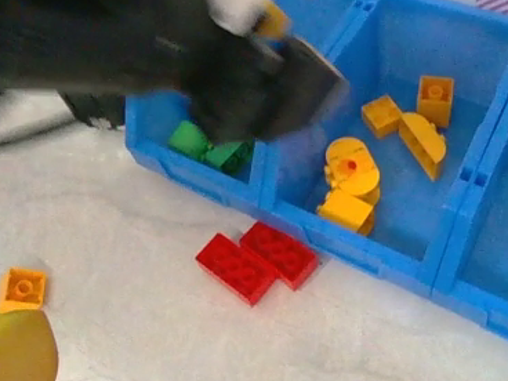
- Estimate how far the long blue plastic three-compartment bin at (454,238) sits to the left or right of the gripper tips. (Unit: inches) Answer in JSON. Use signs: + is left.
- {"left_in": -3.7}
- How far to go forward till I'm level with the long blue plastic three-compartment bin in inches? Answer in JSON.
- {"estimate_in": 9.2}
